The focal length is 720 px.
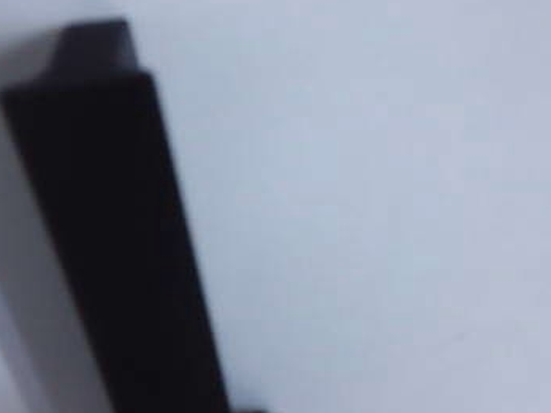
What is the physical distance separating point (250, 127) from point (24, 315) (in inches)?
1.60

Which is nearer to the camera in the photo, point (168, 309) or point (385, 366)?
point (168, 309)

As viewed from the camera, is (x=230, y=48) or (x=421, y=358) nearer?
(x=230, y=48)

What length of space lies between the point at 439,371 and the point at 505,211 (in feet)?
0.100

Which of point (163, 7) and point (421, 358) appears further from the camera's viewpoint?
point (421, 358)

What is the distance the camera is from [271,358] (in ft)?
0.355

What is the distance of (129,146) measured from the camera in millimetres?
63

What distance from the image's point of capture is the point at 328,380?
0.368 feet

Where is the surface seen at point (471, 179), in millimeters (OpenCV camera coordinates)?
(25, -4, 94)

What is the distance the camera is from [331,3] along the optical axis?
0.077m

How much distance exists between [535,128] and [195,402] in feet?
0.173

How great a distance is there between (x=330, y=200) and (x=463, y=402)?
4.8cm

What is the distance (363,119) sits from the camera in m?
0.086

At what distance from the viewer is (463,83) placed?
0.085 meters

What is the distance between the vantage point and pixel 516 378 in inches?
4.60

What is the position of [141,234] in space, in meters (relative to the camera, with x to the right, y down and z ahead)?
(-0.013, 0.003, 0.068)

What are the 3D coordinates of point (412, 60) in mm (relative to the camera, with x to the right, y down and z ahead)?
(16, -17, 82)

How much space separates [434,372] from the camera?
114 millimetres

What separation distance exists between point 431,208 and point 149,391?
4.3 centimetres

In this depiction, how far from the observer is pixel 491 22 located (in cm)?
8.1
